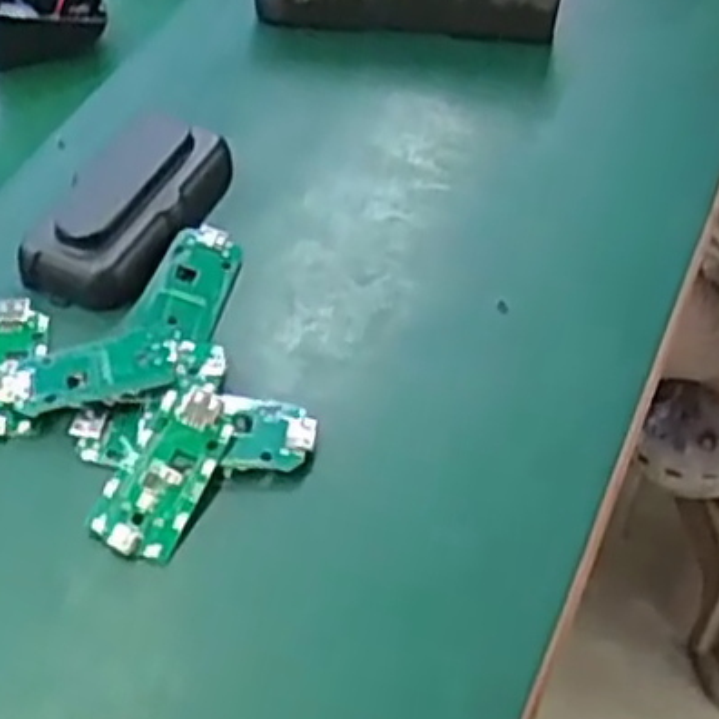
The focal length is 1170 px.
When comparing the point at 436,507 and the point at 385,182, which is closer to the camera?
the point at 436,507

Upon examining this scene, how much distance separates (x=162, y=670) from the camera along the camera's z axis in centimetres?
38.3

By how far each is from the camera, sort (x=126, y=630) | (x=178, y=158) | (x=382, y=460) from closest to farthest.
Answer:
(x=126, y=630), (x=382, y=460), (x=178, y=158)

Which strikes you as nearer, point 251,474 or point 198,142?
point 251,474

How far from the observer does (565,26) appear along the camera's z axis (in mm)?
600

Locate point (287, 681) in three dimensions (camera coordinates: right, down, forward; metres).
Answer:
(-0.023, 0.103, 0.380)

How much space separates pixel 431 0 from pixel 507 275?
0.576ft

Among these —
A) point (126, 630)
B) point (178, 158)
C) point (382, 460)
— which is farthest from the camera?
point (178, 158)

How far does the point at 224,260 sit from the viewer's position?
19.28 inches

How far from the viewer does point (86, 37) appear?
597mm

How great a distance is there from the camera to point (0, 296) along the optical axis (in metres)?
0.473

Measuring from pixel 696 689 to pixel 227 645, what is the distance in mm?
846

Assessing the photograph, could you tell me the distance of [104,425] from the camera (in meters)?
0.435

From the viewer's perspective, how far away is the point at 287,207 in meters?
0.521

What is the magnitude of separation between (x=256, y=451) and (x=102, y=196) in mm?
141

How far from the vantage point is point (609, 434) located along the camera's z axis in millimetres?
442

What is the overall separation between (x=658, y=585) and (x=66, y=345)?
2.890ft

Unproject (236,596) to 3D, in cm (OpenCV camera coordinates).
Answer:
(-4.2, 8.0, 40.0)

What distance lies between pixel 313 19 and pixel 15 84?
0.515ft

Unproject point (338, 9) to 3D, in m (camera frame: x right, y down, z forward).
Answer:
(-0.011, -0.182, 0.599)

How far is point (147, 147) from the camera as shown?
515 millimetres

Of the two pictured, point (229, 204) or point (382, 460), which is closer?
point (382, 460)

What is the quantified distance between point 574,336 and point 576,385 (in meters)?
0.027
